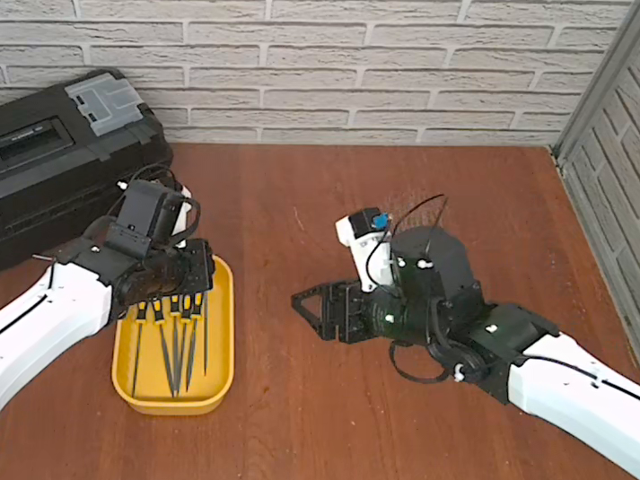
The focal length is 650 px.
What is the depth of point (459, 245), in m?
0.615
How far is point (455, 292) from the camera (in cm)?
61.9
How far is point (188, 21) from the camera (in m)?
1.072
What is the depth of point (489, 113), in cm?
120.6
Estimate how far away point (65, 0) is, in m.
1.036
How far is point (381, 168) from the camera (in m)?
1.209
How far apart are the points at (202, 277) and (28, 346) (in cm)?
29.5
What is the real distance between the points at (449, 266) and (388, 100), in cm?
64.9
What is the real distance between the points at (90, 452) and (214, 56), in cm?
66.2
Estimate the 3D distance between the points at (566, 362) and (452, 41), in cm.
70.9
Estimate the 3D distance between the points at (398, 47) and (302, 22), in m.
0.180
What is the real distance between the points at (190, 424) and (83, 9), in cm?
66.5
